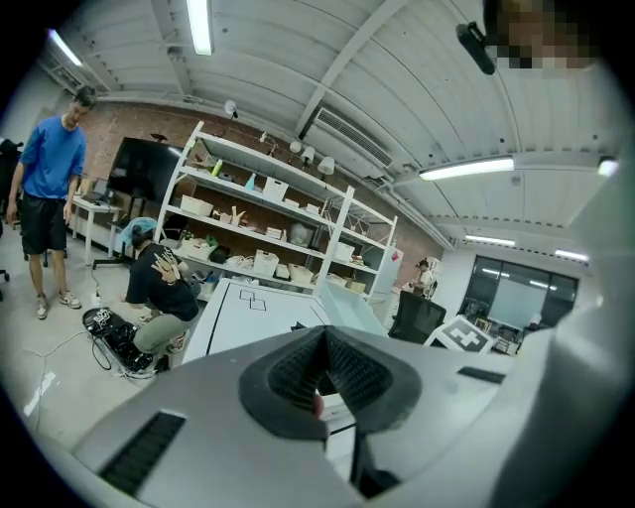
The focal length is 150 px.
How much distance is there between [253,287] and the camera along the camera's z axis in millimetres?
765

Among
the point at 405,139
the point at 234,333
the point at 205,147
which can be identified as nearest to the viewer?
the point at 234,333

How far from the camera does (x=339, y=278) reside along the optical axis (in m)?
2.213

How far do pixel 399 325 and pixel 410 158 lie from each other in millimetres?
2343

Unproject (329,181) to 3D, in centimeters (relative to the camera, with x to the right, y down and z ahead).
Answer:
(17.3, -127.2, 246.5)

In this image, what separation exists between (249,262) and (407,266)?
370.3 cm

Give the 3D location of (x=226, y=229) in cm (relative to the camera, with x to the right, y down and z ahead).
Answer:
(-134.9, -34.9, 195.5)

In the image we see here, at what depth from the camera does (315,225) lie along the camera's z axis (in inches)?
96.30

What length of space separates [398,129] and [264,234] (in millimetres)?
2198

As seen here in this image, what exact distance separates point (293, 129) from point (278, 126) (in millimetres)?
385

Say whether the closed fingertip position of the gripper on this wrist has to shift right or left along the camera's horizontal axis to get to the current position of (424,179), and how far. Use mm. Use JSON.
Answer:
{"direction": "right", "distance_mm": 1455}

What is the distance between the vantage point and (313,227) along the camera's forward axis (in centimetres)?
244.6

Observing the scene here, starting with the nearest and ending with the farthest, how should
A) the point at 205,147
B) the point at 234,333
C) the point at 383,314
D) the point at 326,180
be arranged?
1. the point at 234,333
2. the point at 205,147
3. the point at 326,180
4. the point at 383,314

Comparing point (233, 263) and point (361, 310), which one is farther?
point (233, 263)

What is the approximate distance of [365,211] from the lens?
2.186 m

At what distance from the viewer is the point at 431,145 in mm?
1487

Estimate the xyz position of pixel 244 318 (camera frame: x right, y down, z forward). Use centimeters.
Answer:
(-26.5, 23.0, 47.2)

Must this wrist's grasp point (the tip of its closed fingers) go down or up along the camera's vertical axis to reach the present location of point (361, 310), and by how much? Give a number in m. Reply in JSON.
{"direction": "down", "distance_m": 0.116}

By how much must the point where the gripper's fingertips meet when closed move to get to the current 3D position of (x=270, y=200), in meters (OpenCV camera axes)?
(-0.558, -0.640, 1.457)

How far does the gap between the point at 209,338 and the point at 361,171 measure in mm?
2804

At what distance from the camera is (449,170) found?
1.342 meters

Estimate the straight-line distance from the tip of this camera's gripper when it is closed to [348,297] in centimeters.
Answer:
34.9

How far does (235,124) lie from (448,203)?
424.7cm

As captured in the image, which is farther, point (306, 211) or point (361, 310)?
point (306, 211)

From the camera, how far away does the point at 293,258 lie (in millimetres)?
2398

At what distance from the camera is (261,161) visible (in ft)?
5.019
